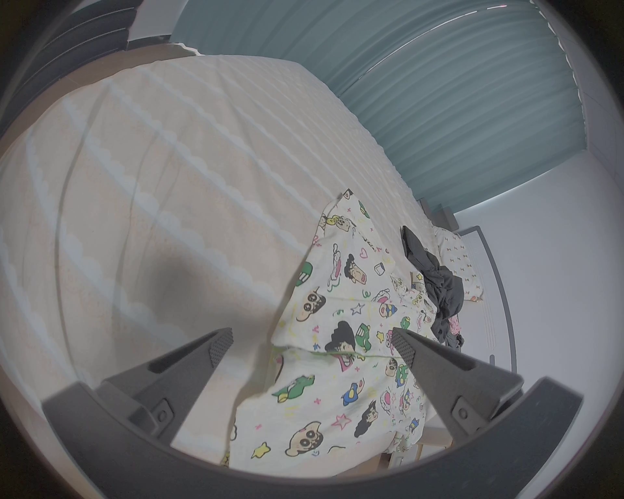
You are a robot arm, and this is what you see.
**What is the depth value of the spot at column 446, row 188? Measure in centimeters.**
137.5 centimeters.

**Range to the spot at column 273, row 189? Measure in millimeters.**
226 millimeters.

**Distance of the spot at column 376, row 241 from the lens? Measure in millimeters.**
358 millimeters.

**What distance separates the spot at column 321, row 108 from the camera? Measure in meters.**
0.512 meters.

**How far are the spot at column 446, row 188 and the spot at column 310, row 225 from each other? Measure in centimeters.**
187.4 centimeters.

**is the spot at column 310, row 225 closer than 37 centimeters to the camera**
Yes.

